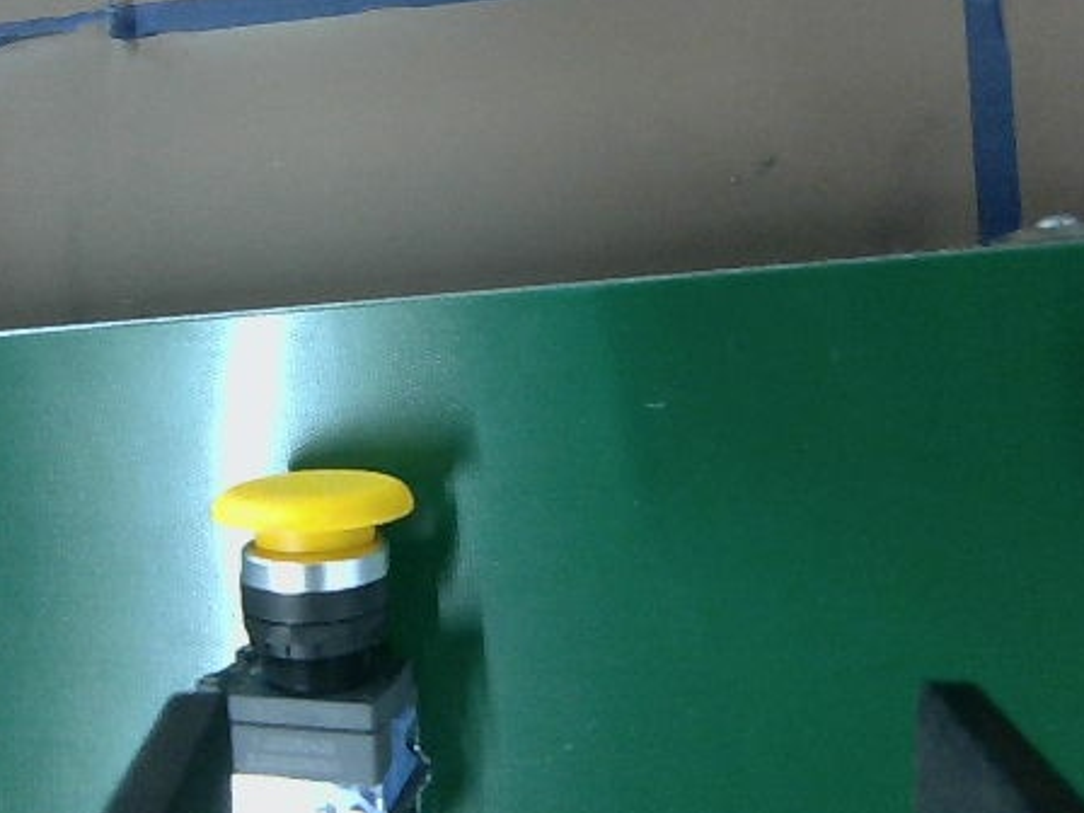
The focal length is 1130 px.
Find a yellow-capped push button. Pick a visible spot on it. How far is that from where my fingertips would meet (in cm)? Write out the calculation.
Where the fingertips would meet: at (566, 712), depth ≈ 16.0 cm
Yellow-capped push button: at (320, 514), depth ≈ 22.3 cm
Forward = object depth - fingertip depth = 22.3 - 16.0 = 6.3 cm
Right of the fingertips ≈ -4.4 cm
Down from the fingertips ≈ -1.7 cm
Total distance = √(forward² + right² + down²) = √(6.3² + (-4.4)² + (-1.7)²) = 7.9 cm
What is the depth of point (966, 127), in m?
0.28
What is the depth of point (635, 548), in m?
0.23
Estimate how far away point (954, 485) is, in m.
0.22
